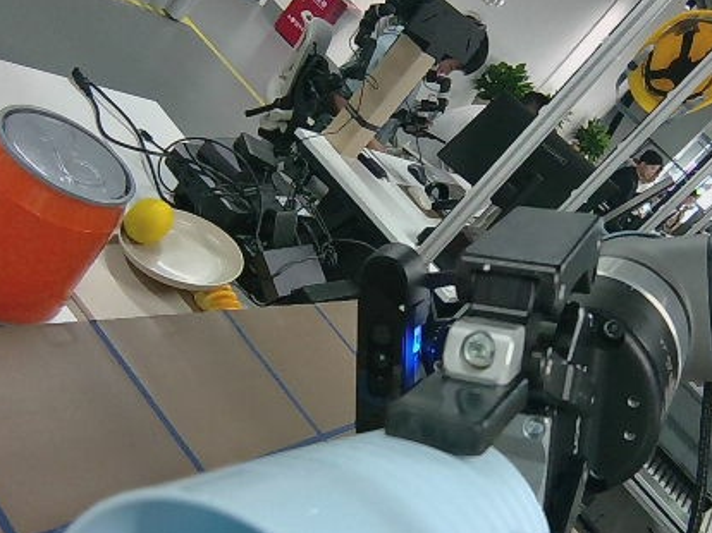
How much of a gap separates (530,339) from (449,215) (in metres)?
1.383

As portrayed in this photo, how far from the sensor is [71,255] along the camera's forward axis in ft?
3.123

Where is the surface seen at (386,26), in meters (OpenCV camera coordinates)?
(0.090, -0.697, 2.352)

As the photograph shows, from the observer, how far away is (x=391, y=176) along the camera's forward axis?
263.4 centimetres

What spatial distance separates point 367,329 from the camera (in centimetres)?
32.7

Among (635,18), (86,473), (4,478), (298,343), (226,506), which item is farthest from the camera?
(635,18)

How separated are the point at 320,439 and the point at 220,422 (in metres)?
0.170

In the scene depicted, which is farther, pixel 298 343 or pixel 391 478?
pixel 298 343

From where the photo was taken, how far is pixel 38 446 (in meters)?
0.780

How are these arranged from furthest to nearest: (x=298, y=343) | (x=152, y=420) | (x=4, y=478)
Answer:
(x=298, y=343)
(x=152, y=420)
(x=4, y=478)

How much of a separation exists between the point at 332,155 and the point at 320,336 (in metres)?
1.215

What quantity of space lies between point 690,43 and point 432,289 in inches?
75.71

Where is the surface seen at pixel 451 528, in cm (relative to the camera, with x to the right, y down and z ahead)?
(1.7, 4.7, 14.0)

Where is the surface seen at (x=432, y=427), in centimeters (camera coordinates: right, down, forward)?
(1.6, 3.4, 16.7)

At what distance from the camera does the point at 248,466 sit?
0.487 feet

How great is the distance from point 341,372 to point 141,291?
1.071 feet

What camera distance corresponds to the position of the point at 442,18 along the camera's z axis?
7.662 ft

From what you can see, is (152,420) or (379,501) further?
(152,420)

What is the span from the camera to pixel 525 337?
19.6 cm

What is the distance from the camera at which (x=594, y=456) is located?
0.271m

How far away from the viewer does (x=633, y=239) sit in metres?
0.394

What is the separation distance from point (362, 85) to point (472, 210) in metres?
1.077
